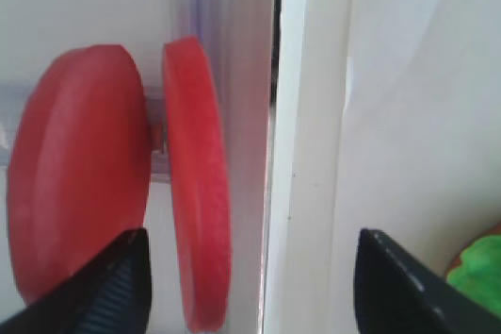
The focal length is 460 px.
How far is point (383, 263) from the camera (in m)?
0.097
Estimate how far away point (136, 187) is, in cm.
15.8
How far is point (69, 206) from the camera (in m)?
0.105
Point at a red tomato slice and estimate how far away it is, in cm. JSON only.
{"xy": [197, 155], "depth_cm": 9.7}
